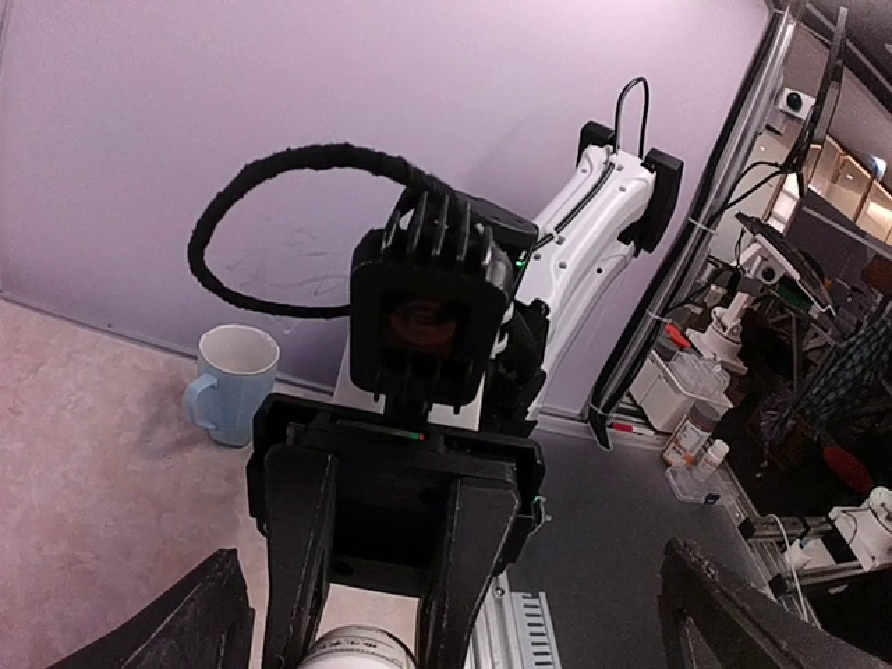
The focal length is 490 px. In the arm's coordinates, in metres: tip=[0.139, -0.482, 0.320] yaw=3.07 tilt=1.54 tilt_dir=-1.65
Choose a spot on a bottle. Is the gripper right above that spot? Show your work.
Bottle: at (356, 650)
Where the gripper would land: (418, 635)
Gap right in the picture ≈ -0.015 m
Gap up in the picture ≈ -0.010 m
Picture right, in the arm's axes = (cos(yaw), sin(yaw)) = (cos(3.07), sin(3.07)) = (-0.997, 0.072)
Picture up, in the arm's axes = (-sin(yaw), cos(yaw)) = (-0.072, -0.997)
Move = gap right * picture right + gap up * picture up = -0.015 * (-0.997, 0.072) + (-0.010) * (-0.072, -0.997) = (0.016, 0.009) m
New position = tip + move = (0.139, -0.482) + (0.016, 0.009) = (0.155, -0.473) m
Length of the move = sqrt(0.016^2 + 0.009^2) = 0.018 m
Lined up (within 0.02 m)? 0.018 < 0.02, so yes
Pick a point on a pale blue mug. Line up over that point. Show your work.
Pale blue mug: at (233, 383)
Where the gripper would land: (418, 635)
Gap right in the picture ≈ -0.144 m
Gap up in the picture ≈ 0.296 m
Picture right, in the arm's axes = (cos(yaw), sin(yaw)) = (cos(3.07), sin(3.07)) = (-0.997, 0.072)
Picture up, in the arm's axes = (-sin(yaw), cos(yaw)) = (-0.072, -0.997)
Move = gap right * picture right + gap up * picture up = -0.144 * (-0.997, 0.072) + 0.296 * (-0.072, -0.997) = (0.122, -0.305) m
New position = tip + move = (0.139, -0.482) + (0.122, -0.305) = (0.261, -0.787) m
Length of the move = sqrt(0.122^2 + (-0.305)^2) = 0.328 m
Lined up before the move (within 0.02 m)? 0.328 >= 0.02, so no
